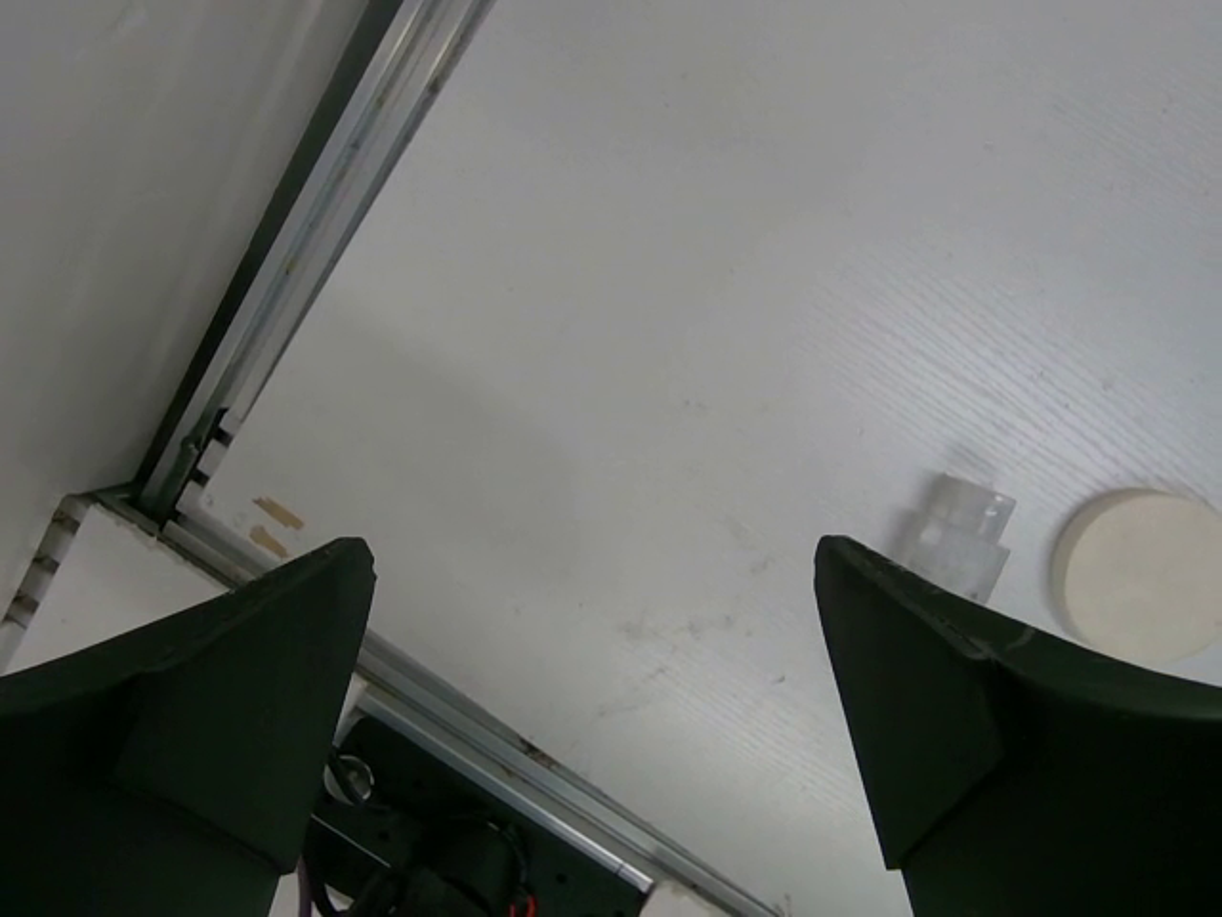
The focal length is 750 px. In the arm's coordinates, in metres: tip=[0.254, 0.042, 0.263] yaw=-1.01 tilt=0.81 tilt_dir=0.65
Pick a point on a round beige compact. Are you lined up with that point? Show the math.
Round beige compact: pixel (1138, 554)
Where the gripper would land if lowered vertically: (650, 457)
Offset right in the image ≈ 0.253 m
Offset up in the image ≈ -0.050 m
Image right, in the arm's axes = (cos(yaw), sin(yaw)) = (cos(-1.01), sin(-1.01)) = (0.532, -0.847)
Image up, in the arm's axes = (-sin(yaw), cos(yaw)) = (0.847, 0.532)
Move = offset right × image right + offset up × image up = 0.253 × (0.532, -0.847) + (-0.050) × (0.847, 0.532) = (0.092, -0.241) m
Goal = tip + move = (0.254, 0.042) + (0.092, -0.241) = (0.346, -0.199) m
Distance to move = √(0.092² + (-0.241)²) = 0.258 m
Lined up (within 0.02 m)? 0.258 ≥ 0.02, so no
